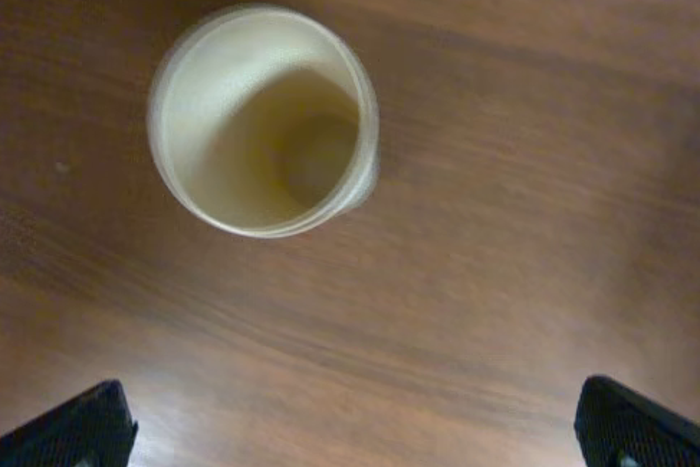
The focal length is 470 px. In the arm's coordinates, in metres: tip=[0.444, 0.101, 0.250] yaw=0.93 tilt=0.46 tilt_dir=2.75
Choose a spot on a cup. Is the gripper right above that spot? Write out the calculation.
Cup: pixel (305, 165)
Going straight down, the gripper lands at: (398, 278)
Error right in the picture ≈ -0.073 m
Error up in the picture ≈ 0.085 m
Picture right, in the arm's axes = (cos(yaw), sin(yaw)) = (cos(0.93), sin(0.93)) = (0.598, 0.802)
Picture up, in the arm's axes = (-sin(yaw), cos(yaw)) = (-0.802, 0.598)
Move = error right · picture right + error up · picture up = -0.073 · (0.598, 0.802) + 0.085 · (-0.802, 0.598) = (-0.112, -0.008) m
Target = tip + move = (0.444, 0.101) + (-0.112, -0.008) = (0.332, 0.093) m
Length of the move = √((-0.112)² + (-0.008)²) = 0.112 m
Lined up (within 0.02 m)? 0.112 ≥ 0.02, so no
